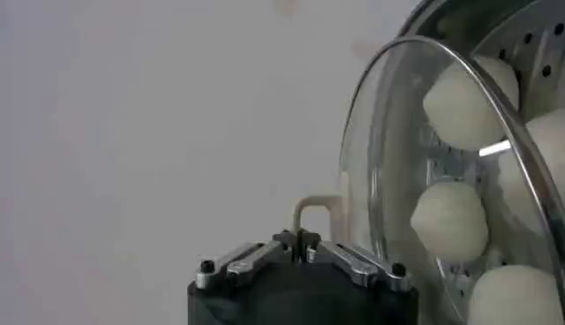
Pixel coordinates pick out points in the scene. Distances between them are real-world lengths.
[request] Pixel 320,183 and pixel 222,167: distance?
[reply] 178 millimetres.
[request] Order pixel 320,183 and pixel 245,295 by distance to the camera: which is closest?
[reply] Pixel 245,295.
[request] Is pixel 461,312 nearer to the camera than pixel 248,47, or the other way round?
[reply] Pixel 461,312.
[request] Work out how far pixel 117,116 is from the camera's viewpoint.
[reply] 556 millimetres.
[request] Please determine how far apart pixel 507,54 and pixel 245,295 are.
[reply] 248 millimetres.
[request] Is pixel 222,167 less than 350 millimetres out from the lens? Answer yes or no.
[reply] No.
